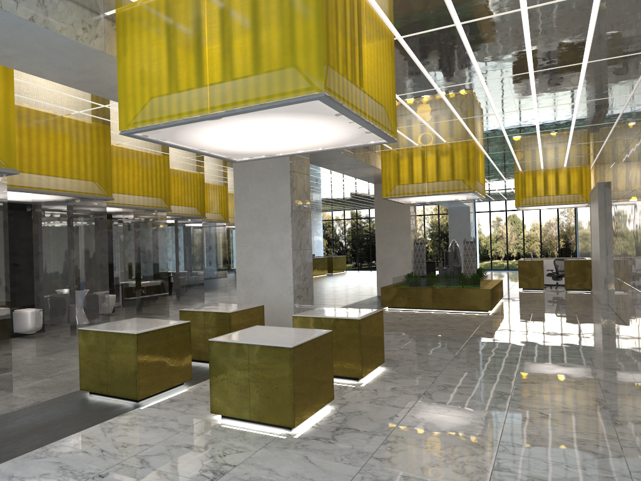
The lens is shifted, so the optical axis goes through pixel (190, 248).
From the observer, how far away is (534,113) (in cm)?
1459

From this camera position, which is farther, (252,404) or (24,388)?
(24,388)

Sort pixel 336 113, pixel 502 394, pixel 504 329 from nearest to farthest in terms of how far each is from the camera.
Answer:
pixel 336 113
pixel 502 394
pixel 504 329

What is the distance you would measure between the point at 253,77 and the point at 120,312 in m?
16.1

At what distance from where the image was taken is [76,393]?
9289 mm

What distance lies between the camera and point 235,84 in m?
6.64

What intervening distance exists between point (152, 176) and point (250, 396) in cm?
1258

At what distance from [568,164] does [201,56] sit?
24.6m

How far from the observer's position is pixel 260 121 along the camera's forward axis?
23.7 feet

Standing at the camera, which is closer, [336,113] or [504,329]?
[336,113]

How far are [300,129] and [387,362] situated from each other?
5.78 metres

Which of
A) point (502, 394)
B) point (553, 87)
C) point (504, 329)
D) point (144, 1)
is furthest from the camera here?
point (504, 329)

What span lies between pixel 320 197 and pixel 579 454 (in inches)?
1289

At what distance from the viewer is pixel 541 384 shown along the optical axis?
9.05m

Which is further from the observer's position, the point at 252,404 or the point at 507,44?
the point at 507,44

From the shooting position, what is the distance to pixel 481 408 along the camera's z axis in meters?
7.86

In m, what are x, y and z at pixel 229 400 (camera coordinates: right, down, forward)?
(0.53, 2.11, 7.44)

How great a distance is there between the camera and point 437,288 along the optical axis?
751 inches

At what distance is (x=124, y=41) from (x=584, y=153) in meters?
21.7

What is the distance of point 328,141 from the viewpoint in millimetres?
8763

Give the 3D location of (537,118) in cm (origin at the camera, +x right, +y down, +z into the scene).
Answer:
(993, -373, 1529)

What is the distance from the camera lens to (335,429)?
7109 mm

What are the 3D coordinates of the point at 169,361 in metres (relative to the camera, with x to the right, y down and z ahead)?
(-0.36, 1.91, 9.09)
